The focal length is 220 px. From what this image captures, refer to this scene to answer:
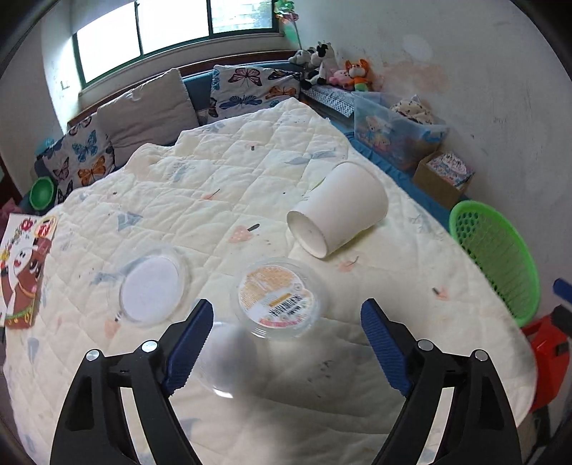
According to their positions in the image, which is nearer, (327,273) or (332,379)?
(332,379)

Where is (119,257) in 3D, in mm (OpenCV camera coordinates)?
(-209, 17, 220)

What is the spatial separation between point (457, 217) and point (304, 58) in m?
1.538

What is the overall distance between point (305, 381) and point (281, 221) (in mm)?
166

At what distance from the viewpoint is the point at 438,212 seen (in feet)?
2.249

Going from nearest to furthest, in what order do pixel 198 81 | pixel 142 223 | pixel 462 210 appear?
pixel 142 223, pixel 462 210, pixel 198 81

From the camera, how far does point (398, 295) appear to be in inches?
7.34

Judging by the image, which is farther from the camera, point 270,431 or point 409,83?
point 409,83

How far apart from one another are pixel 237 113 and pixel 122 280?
4.167ft

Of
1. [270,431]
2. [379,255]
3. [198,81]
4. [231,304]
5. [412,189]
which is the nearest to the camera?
[270,431]

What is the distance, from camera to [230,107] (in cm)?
114.7

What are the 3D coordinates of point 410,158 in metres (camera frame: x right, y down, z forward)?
(0.536, -0.361, 0.779)

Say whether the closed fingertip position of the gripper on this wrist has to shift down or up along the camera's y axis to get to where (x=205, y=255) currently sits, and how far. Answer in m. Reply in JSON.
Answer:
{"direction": "up", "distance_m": 0.022}

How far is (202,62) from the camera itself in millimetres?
1186

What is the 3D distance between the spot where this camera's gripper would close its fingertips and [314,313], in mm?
32

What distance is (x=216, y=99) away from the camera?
1131 millimetres

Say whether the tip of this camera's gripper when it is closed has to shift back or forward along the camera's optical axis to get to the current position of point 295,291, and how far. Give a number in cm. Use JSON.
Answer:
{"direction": "forward", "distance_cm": 3.7}

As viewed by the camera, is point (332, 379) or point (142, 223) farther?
point (142, 223)

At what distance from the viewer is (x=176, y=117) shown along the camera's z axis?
106.2cm

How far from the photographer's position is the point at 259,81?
1.125m

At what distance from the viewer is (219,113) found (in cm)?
115.6

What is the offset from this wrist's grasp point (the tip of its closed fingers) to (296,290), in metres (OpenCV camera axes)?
(0.009, 0.002, 0.037)

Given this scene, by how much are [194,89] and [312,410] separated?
1.583 metres

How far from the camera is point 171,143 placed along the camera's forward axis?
3.686ft

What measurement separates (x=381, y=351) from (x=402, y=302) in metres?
0.119

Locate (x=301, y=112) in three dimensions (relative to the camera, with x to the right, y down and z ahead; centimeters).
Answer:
(3.7, -28.7, 42.1)

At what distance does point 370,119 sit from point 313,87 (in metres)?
0.641
